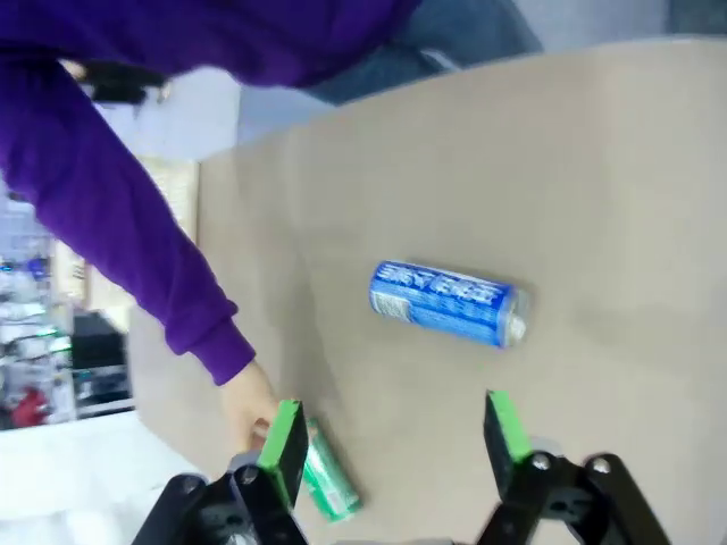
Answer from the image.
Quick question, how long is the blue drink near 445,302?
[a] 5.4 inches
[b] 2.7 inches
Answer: [a] 5.4 inches
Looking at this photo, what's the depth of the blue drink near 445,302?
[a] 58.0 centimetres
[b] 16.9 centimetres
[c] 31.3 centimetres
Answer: [c] 31.3 centimetres
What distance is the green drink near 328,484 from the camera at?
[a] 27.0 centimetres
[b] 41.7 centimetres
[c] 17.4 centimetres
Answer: [b] 41.7 centimetres
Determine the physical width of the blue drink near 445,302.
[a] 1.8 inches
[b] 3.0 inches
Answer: [a] 1.8 inches
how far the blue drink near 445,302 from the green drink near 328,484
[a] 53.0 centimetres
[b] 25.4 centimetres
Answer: [b] 25.4 centimetres
